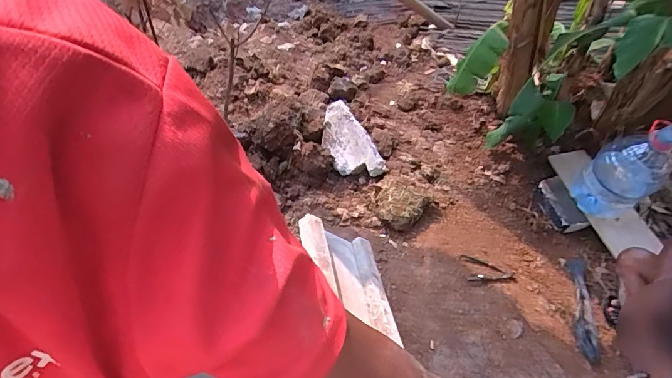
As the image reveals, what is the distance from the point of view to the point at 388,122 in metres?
2.06

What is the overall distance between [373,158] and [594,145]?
1.24m

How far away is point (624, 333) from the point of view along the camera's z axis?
160.5 centimetres

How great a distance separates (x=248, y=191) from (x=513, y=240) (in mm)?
1717

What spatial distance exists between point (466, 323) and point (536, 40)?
125.5cm

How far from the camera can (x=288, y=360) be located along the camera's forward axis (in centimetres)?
22.5

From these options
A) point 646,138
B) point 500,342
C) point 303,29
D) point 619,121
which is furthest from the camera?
point 303,29

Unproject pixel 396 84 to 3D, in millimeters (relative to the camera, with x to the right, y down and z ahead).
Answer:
(348, -601, 2315)

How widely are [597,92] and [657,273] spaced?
3.523ft

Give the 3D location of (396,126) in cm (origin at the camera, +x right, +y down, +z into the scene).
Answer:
(30.9, -31.8, 205.2)

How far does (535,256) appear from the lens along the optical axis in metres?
1.68

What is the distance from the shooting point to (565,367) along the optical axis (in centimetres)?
136.3

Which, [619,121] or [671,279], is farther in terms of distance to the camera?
[619,121]

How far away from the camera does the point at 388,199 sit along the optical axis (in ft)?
5.45

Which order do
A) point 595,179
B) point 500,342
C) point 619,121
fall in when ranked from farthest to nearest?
point 619,121, point 595,179, point 500,342

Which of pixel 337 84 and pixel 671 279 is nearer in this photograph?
pixel 671 279

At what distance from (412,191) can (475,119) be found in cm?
68.3

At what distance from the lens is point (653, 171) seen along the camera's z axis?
5.134ft

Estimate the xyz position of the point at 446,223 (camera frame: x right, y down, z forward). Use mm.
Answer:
(470, 149, 1720)

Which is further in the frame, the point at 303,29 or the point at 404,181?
the point at 303,29

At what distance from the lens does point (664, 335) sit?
1481mm

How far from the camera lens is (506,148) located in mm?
2021

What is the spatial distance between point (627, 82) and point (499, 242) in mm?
877
